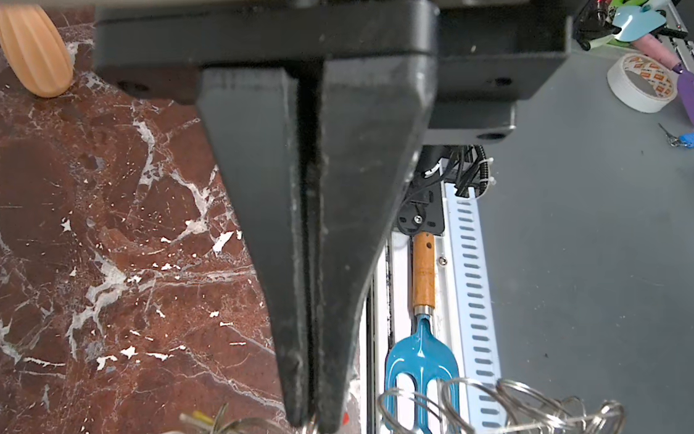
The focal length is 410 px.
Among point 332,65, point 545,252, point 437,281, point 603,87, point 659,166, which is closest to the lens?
point 332,65

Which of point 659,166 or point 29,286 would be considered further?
point 659,166

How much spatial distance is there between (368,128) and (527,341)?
45.2 centimetres

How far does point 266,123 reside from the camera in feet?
0.264

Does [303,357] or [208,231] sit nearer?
[303,357]

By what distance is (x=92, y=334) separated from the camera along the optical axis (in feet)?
1.171

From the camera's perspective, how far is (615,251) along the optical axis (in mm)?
553

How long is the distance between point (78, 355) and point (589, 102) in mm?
738

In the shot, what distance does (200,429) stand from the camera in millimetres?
345

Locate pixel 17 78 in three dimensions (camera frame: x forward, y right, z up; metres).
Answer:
(0.426, -0.371, 0.146)

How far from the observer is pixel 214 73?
0.080 m

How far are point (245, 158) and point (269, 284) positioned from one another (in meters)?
0.026

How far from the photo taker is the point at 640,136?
26.17 inches

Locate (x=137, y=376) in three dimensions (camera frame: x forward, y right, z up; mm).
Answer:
(352, -189, -134)

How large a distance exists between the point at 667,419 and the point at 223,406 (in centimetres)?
45.0

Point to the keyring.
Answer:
(535,426)

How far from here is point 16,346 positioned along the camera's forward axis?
336mm

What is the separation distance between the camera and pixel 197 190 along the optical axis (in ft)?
1.473
